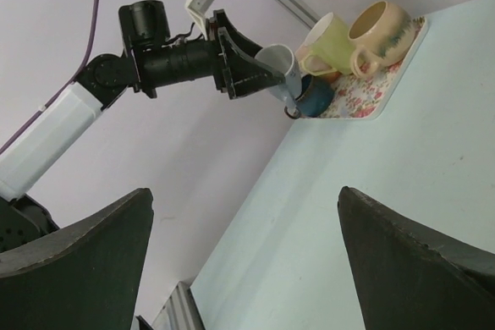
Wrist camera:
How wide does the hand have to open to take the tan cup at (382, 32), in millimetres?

Roughly 100 millimetres.

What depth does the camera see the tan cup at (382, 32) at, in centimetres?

Roughly 58.3 centimetres.

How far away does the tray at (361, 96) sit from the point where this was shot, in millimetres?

Roughly 673 millimetres.

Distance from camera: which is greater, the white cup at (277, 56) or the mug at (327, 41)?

The mug.

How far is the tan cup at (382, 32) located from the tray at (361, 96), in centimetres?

Roughly 12.7 centimetres.

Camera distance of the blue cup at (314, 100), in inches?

Roughly 29.5 inches.

